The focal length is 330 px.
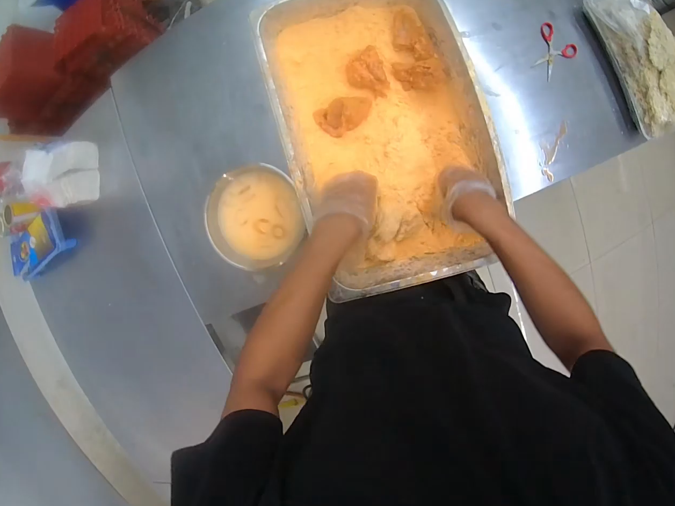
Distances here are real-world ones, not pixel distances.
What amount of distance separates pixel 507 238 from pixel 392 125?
0.306 m

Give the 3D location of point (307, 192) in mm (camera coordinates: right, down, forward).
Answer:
(-46, -94, 507)

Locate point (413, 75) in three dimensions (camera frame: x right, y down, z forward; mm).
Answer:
(140, -323, 526)

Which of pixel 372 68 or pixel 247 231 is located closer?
pixel 372 68

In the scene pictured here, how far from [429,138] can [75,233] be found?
96.5 centimetres

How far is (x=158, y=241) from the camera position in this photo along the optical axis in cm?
69.0

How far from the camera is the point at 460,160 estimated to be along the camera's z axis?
571 millimetres

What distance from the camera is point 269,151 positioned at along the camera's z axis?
64.7 centimetres

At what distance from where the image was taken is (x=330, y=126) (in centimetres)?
57.3

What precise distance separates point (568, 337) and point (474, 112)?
368mm

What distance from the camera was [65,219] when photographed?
0.719 m

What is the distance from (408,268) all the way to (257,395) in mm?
321

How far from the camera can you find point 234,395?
0.347 metres

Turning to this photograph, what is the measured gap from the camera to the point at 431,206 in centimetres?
56.4

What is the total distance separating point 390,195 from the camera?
55.4 centimetres

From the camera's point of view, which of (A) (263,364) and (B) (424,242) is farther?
(B) (424,242)

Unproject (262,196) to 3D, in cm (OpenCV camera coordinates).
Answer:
(-14.2, -10.6, 60.3)

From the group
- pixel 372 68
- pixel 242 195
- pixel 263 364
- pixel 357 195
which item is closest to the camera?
pixel 263 364

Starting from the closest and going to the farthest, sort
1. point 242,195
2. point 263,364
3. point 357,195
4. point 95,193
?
point 263,364
point 357,195
point 242,195
point 95,193

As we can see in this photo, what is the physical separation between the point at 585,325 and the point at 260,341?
0.409m

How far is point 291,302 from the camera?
393 mm

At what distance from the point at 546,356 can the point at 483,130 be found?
0.353 metres

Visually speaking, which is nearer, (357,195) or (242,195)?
(357,195)
